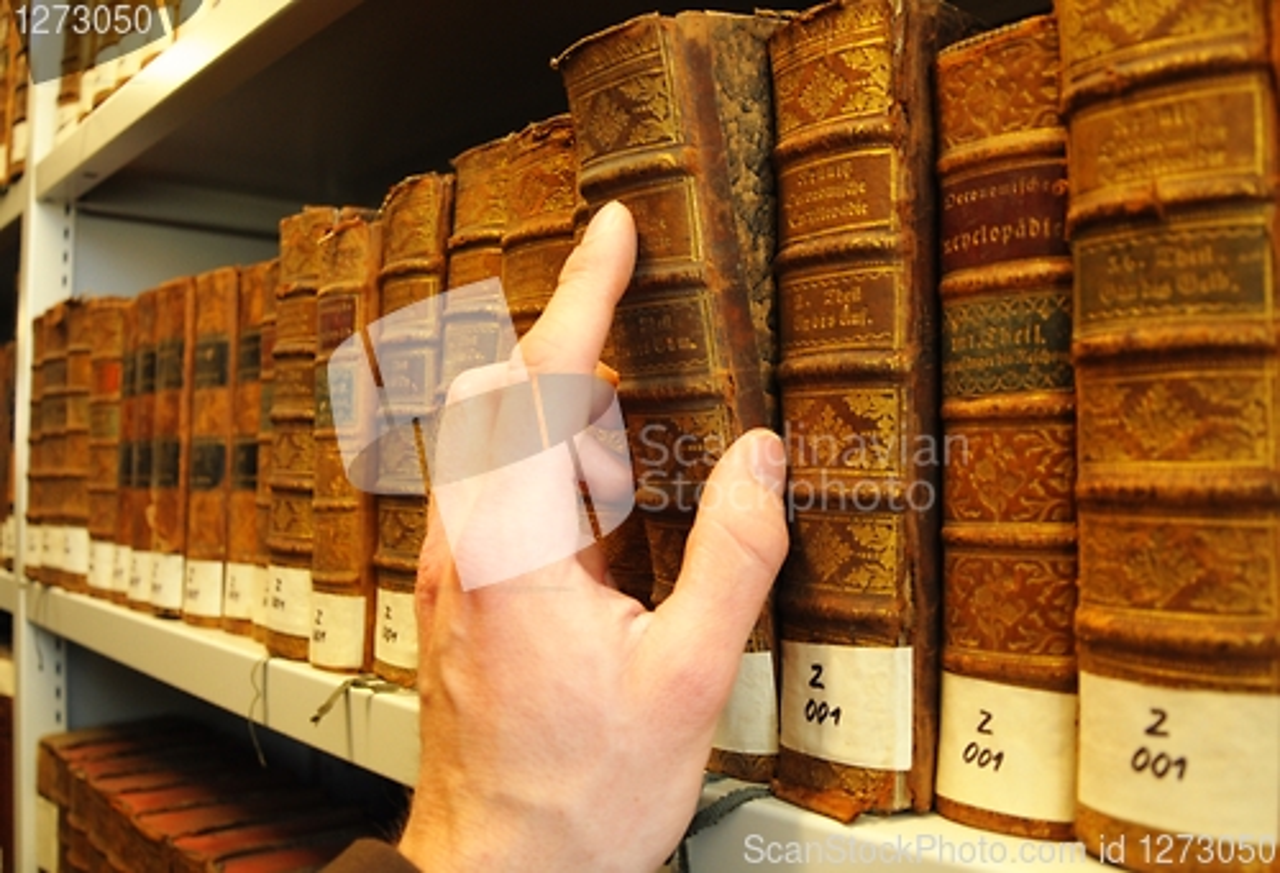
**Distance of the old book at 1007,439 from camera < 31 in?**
Yes.

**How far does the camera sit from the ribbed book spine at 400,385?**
23.3 in.

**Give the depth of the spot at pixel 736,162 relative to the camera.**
17.8 in.

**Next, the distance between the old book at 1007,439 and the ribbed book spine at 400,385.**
10.1 in.

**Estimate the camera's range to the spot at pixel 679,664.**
16.0 in.

